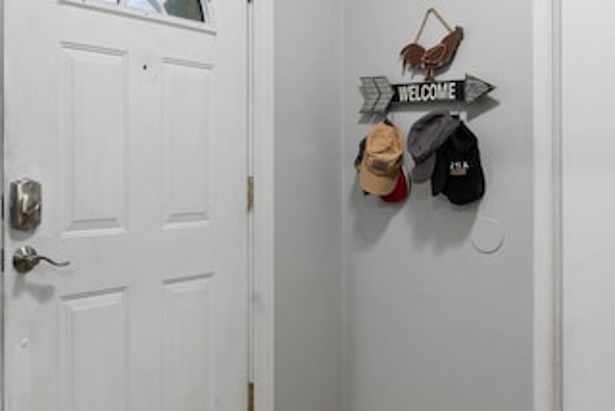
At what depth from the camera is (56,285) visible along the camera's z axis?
181 centimetres

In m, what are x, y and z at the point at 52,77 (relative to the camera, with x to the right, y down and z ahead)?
(-0.67, -0.34, 1.77)

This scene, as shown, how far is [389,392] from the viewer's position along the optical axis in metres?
2.67

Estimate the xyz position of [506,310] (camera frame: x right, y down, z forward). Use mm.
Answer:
(679, 356, 2342)

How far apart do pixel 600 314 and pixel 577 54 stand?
2.74 ft

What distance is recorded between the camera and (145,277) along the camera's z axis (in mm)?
2041

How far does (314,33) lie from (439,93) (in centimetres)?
55

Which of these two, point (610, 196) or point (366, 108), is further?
point (366, 108)

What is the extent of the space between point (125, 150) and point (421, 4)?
1.24 metres

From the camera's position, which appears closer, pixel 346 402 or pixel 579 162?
pixel 579 162

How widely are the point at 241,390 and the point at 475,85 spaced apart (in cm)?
133

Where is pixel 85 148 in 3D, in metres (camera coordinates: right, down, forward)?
(-0.62, -0.16, 1.86)

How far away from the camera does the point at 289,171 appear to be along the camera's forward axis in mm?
2516

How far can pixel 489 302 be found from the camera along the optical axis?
238 centimetres

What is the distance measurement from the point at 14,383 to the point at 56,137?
64cm

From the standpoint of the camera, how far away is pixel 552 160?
2.21 meters

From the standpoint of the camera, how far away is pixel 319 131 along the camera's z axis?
2.64 metres

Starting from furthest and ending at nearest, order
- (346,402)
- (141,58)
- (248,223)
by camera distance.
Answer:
(346,402), (248,223), (141,58)

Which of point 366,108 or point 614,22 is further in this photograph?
point 366,108

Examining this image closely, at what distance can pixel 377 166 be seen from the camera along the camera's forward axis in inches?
96.3

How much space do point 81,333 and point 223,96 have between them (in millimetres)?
875

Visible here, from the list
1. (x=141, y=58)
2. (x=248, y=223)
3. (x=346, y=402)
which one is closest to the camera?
(x=141, y=58)

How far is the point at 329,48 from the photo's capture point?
267 cm
